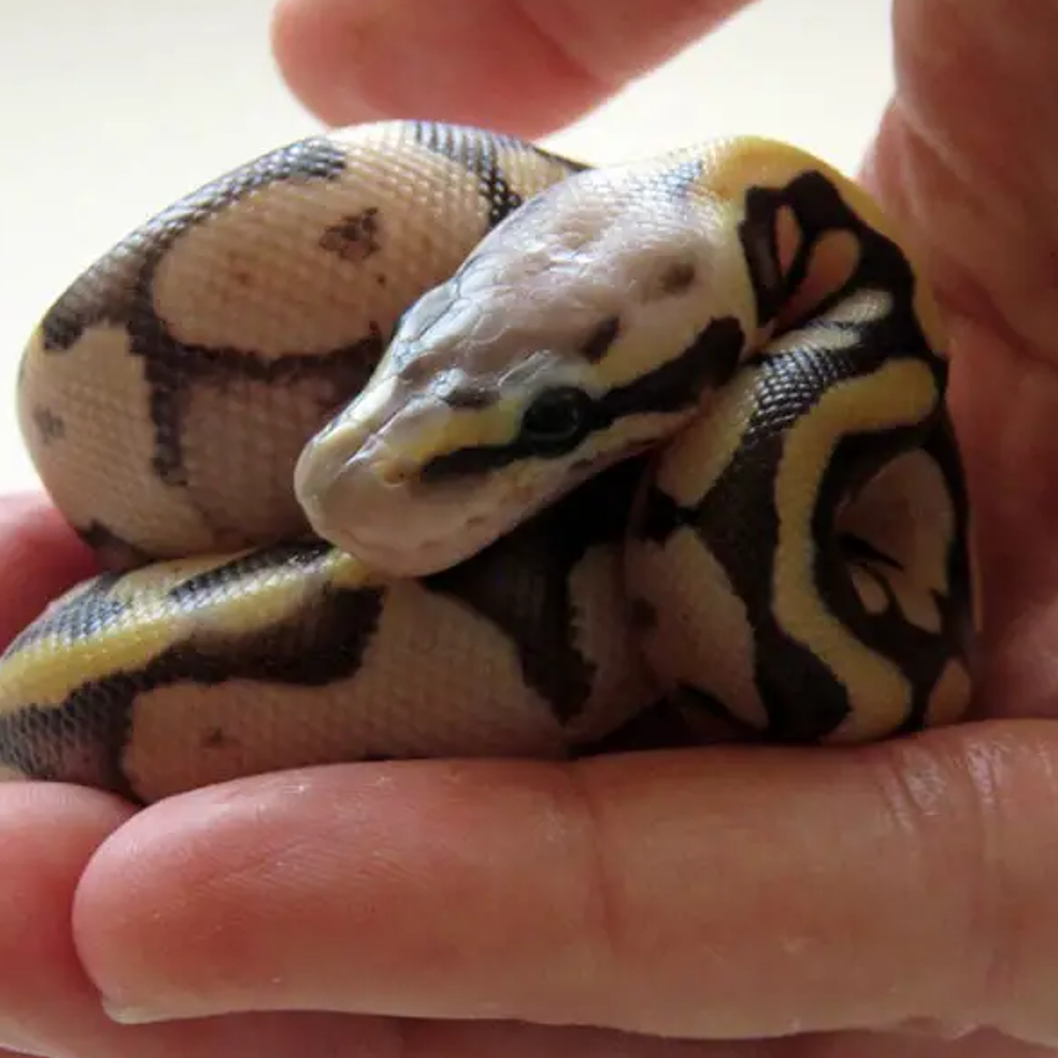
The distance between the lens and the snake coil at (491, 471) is 13.7 cm.
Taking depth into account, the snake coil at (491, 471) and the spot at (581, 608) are 1.3 cm apart.
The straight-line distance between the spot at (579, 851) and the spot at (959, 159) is 6.3 cm.
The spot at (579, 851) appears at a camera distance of 13.4 cm.
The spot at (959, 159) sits 17.5 cm from the camera.
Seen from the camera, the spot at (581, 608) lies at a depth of 14.5 cm.
